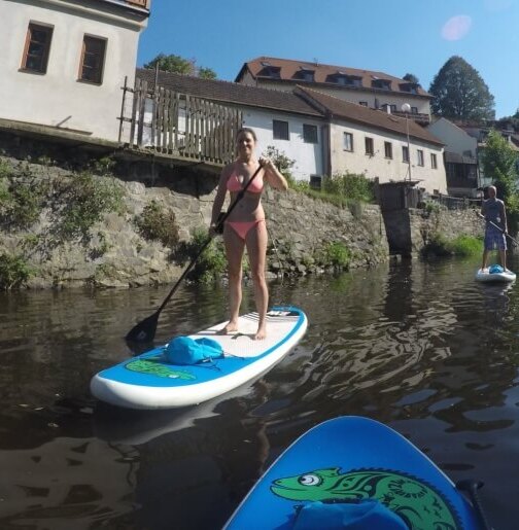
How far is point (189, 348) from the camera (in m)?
2.922
